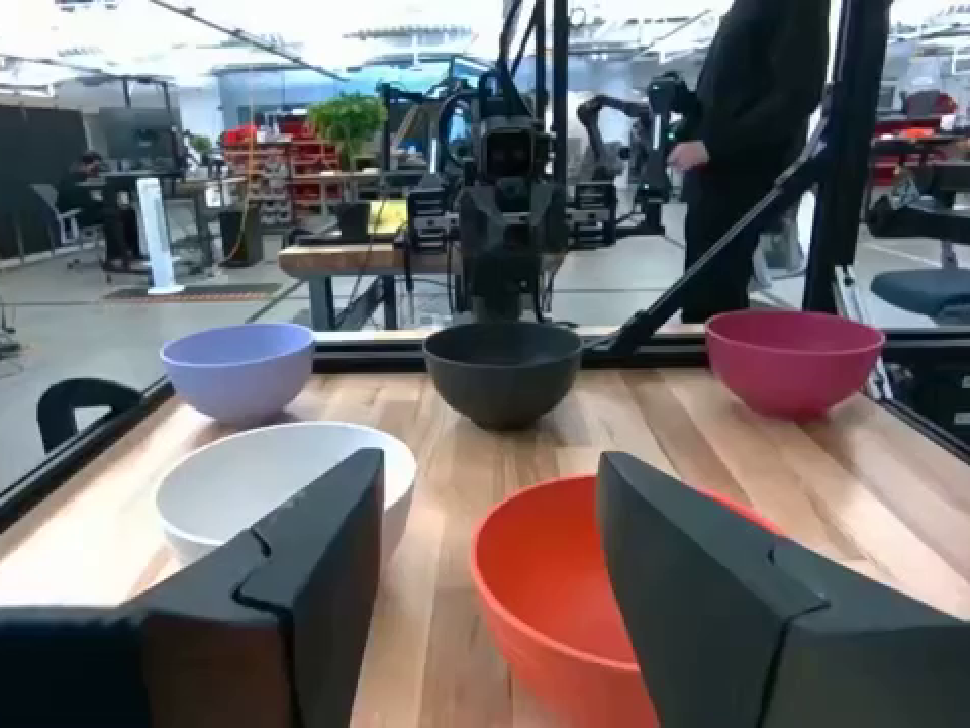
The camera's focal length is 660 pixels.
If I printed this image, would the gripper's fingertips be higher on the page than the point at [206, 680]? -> Yes.
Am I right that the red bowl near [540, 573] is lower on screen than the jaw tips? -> Yes.
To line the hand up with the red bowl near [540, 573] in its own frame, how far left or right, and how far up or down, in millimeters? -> Right by 42 mm, down by 171 mm.
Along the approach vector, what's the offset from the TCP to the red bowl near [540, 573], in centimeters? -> 20 cm.
